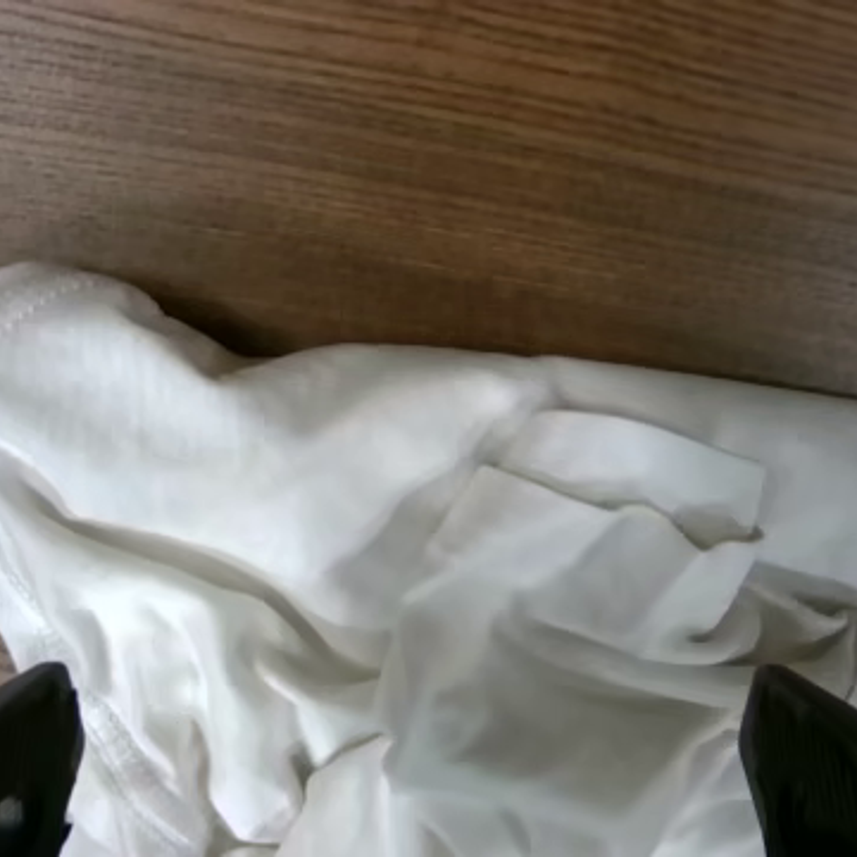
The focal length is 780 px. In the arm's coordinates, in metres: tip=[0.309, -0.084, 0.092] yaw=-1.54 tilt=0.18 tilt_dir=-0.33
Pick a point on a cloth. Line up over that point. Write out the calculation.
Cloth: at (408, 579)
Going straight down, the gripper lands at: (390, 471)
Error right in the picture ~ 0.004 m
Error up in the picture ~ -0.028 m
Picture right, in the arm's axes = (cos(yaw), sin(yaw)) = (cos(-1.54), sin(-1.54)) = (0.031, -1.000)
Picture up, in the arm's axes = (-sin(yaw), cos(yaw)) = (1.000, 0.031)
Move = error right * picture right + error up * picture up = 0.004 * (0.031, -1.000) + (-0.028) * (1.000, 0.031) = (-0.028, -0.005) m
Target = tip + move = (0.309, -0.084) + (-0.028, -0.005) = (0.281, -0.089) m
Length of the move = sqrt((-0.028)**2 + (-0.005)**2) = 0.028 m
Lined up before moving (within 0.02 m)? 0.028 >= 0.02, so no
